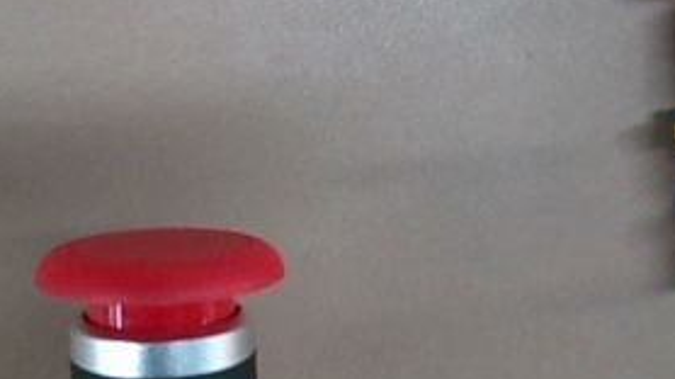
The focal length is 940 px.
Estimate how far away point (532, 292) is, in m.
0.228
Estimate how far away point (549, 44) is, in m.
0.220
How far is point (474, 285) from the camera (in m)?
0.228
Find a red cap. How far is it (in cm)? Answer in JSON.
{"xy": [146, 283], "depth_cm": 13.6}
